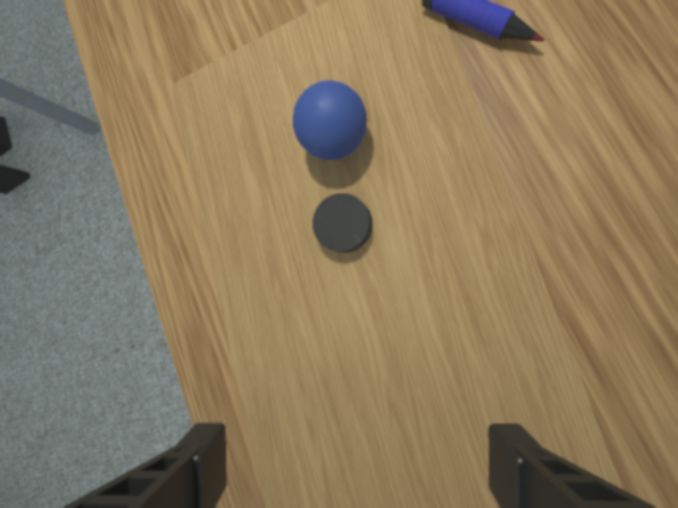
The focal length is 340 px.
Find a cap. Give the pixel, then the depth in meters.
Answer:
(342, 222), 0.266 meters

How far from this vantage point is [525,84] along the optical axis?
0.829 ft

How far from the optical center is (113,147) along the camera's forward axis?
36.1 centimetres

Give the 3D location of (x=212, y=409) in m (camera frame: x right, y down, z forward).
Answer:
(-0.113, 0.139, 0.305)

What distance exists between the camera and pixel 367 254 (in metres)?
0.274

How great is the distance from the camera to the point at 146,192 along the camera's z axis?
344mm

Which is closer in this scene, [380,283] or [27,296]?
[380,283]

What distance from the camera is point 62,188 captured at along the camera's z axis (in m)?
1.602

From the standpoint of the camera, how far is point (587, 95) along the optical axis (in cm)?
24.1

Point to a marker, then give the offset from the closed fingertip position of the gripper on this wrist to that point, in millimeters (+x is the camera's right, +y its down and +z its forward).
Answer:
(485, 17), offset (100, -230, 145)

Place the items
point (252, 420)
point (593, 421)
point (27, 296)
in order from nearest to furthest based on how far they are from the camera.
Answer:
point (593, 421) → point (252, 420) → point (27, 296)

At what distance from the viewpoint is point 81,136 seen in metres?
1.593

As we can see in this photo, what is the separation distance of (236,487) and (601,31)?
17.81 inches

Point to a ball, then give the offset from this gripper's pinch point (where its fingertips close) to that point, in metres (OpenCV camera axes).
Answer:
[330,119], offset (-0.011, -0.152, 0.132)

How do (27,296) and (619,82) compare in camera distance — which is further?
(27,296)

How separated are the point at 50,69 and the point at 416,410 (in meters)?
2.299

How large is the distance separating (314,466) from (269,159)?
260mm

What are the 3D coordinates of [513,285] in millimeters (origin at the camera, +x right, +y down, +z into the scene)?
(124, 22, 243)

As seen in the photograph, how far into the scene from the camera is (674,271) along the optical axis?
21.9cm

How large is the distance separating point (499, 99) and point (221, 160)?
9.46 inches
